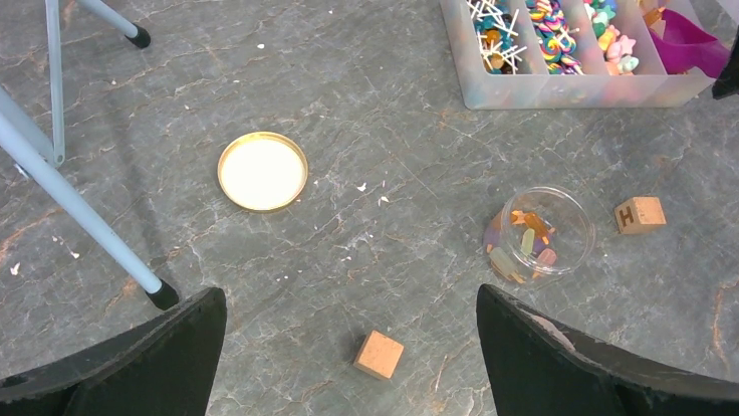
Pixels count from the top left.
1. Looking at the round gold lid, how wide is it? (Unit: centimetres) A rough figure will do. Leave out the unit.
8
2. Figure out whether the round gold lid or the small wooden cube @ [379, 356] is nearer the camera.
small wooden cube
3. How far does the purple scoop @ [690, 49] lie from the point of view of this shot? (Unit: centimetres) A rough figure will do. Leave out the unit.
47
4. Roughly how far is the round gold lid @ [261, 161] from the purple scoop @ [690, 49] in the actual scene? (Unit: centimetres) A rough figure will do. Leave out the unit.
48
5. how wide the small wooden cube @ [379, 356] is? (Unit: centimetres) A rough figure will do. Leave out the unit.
3
